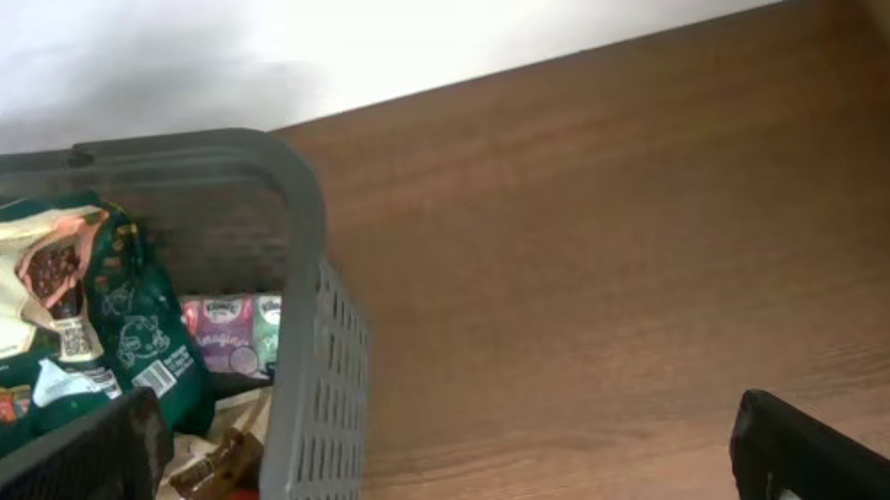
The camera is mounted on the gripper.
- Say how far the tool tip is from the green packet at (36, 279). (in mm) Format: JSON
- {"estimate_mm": 442}
